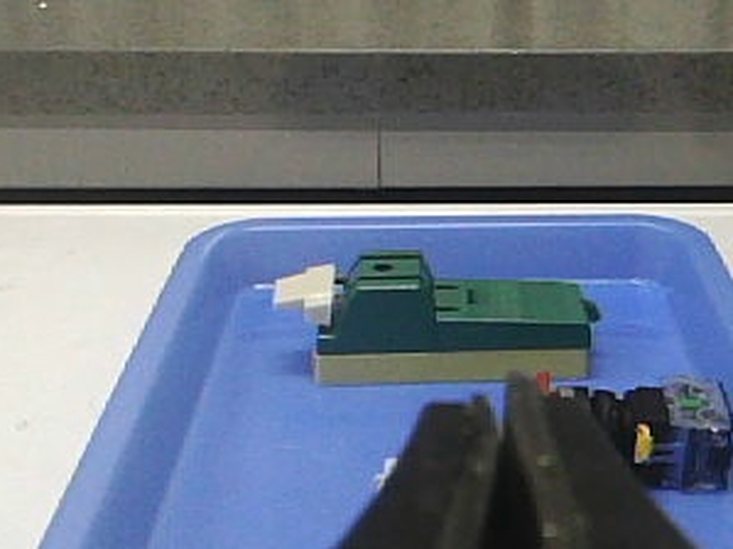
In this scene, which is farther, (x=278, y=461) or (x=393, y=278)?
(x=393, y=278)

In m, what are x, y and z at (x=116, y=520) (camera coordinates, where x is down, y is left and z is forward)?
(0.083, 0.083, 0.427)

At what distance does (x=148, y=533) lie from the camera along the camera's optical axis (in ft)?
1.45

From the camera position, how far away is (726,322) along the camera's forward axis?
519mm

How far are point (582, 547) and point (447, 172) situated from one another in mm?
658

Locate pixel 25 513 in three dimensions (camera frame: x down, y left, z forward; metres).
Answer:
(0.088, 0.125, 0.472)

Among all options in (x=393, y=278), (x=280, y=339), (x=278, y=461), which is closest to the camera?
(x=278, y=461)

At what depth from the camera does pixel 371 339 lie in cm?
52.8

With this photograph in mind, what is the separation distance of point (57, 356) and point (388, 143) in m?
0.24

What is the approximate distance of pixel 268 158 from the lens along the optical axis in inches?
29.08

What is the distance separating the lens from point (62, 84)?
28.39 inches

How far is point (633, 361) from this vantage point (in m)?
0.55

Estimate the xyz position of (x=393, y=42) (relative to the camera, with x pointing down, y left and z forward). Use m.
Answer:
(-0.138, -0.016, 0.714)

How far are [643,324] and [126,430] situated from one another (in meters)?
0.25

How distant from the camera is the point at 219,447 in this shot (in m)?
0.50

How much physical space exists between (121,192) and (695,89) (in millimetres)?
354

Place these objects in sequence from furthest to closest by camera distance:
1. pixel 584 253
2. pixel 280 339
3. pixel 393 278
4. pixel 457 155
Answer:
pixel 457 155 > pixel 584 253 > pixel 280 339 > pixel 393 278

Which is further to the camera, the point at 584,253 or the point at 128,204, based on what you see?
the point at 128,204

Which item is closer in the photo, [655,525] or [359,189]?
[655,525]

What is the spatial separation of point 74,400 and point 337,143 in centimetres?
25.2

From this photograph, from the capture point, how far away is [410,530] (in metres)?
0.09

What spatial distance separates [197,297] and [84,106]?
0.21 m

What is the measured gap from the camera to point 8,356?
0.59m
